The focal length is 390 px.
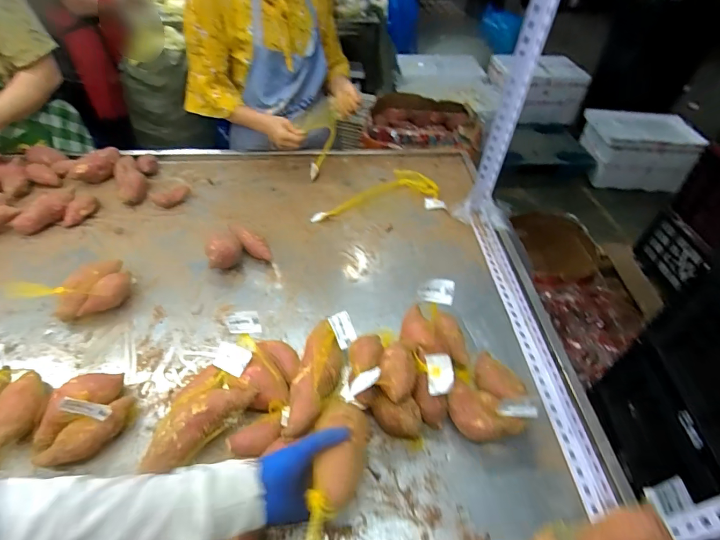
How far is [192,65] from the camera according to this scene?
3.069 feet

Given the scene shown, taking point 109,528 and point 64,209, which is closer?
point 109,528

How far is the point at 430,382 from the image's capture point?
0.577 m

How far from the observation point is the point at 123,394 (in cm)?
60.5

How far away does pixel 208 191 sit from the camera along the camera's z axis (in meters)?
1.015

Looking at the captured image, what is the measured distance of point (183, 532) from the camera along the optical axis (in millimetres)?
354

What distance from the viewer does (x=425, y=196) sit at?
1003 millimetres

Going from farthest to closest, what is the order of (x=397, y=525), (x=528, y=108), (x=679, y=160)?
1. (x=528, y=108)
2. (x=679, y=160)
3. (x=397, y=525)

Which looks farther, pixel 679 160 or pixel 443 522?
pixel 679 160

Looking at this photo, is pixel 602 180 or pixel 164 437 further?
pixel 602 180

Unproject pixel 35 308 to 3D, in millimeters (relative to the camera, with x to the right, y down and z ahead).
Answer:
(-617, 74, 742)

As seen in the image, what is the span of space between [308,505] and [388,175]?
33.16 inches

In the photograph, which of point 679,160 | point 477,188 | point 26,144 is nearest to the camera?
point 477,188

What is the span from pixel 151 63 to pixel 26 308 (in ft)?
4.564

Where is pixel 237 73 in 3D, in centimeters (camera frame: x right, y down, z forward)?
(-30.2, -48.5, 96.2)

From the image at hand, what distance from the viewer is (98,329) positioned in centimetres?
71.8

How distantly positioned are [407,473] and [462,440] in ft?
0.335

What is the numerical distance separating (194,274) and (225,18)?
56.3cm

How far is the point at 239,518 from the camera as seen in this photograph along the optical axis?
379mm

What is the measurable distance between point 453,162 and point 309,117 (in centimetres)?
43.7

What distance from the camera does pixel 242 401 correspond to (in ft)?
1.860

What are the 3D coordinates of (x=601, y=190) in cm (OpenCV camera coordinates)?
(143.7, -47.2, 233.0)

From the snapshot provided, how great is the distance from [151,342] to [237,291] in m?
0.176
